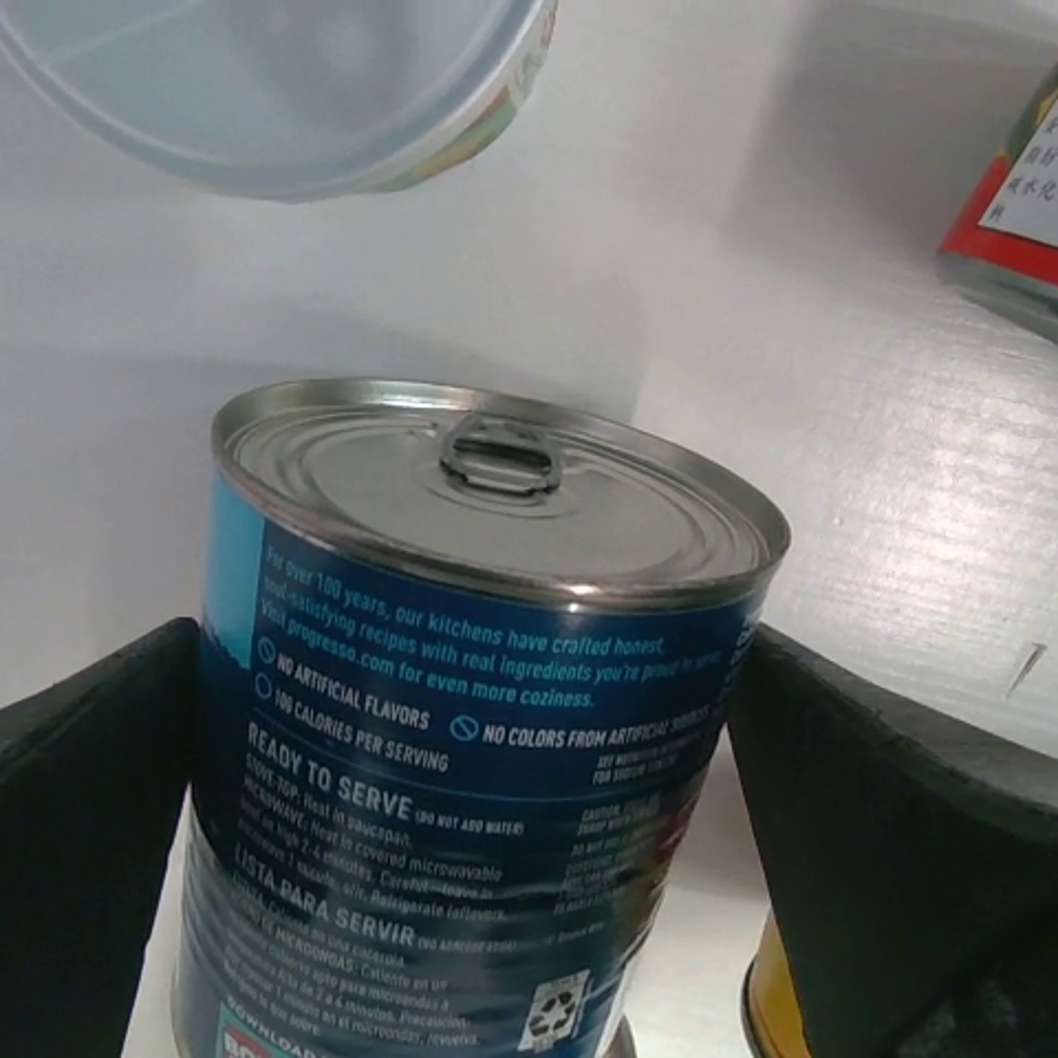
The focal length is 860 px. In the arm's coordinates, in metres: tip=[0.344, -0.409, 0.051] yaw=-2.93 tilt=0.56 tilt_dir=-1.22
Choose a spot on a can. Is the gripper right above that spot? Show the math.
Can: at (483, 600)
Going straight down, the gripper lands at: (461, 637)
Gap right in the picture: about 0.007 m
Gap up in the picture: about 0.028 m
Picture right, in the arm's axes = (cos(yaw), sin(yaw)) = (cos(-2.93), sin(-2.93)) = (-0.978, -0.210)
Picture up, in the arm's axes = (-sin(yaw), cos(yaw)) = (0.210, -0.978)
Move = gap right * picture right + gap up * picture up = 0.007 * (-0.978, -0.210) + 0.028 * (0.210, -0.978) = (-0.001, -0.029) m
Goal = tip + move = (0.344, -0.409) + (-0.001, -0.029) = (0.343, -0.438) m
Distance to move = sqrt((-0.001)^2 + (-0.029)^2) = 0.029 m
Lined up (within 0.02 m)? 0.029 >= 0.02, so no
